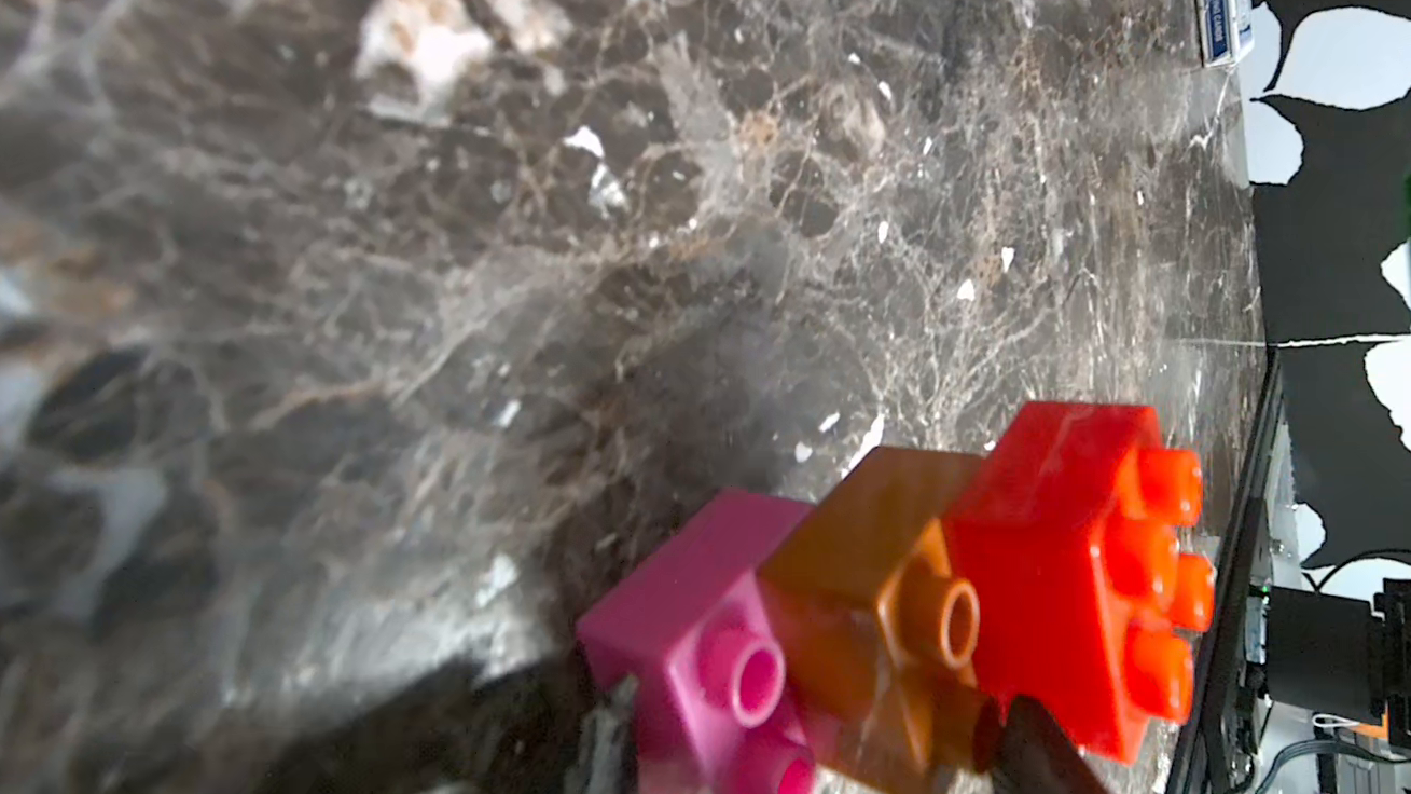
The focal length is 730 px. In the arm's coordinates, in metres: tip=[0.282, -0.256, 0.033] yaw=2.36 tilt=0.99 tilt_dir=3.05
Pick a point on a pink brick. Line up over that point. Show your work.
Pink brick: pixel (727, 771)
Spot straight below the gripper: (799, 729)
Gap right in the image ≈ -0.009 m
Gap up in the image ≈ -0.002 m
Image right, in the arm's axes = (cos(yaw), sin(yaw)) = (cos(2.36), sin(2.36)) = (-0.710, 0.704)
Image up, in the arm's axes = (-sin(yaw), cos(yaw)) = (-0.704, -0.710)
Move = gap right × image right + gap up × image up = -0.009 × (-0.710, 0.704) + (-0.002) × (-0.704, -0.710) = (0.008, -0.005) m
New position = tip + move = (0.282, -0.256) + (0.008, -0.005) = (0.290, -0.261) m
Distance to move = √(0.008² + (-0.005)²) = 0.009 m
Lined up before moving (within 0.02 m)? 0.009 < 0.02, so yes
